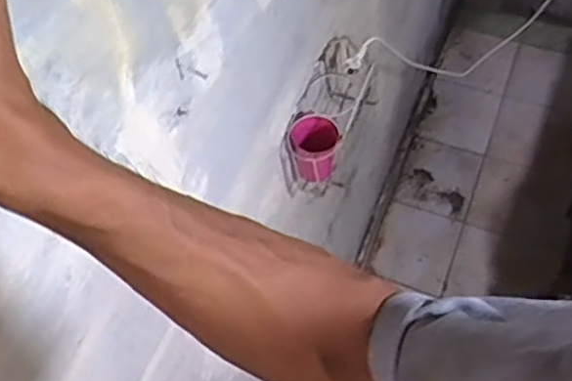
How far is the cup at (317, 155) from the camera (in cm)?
116.8
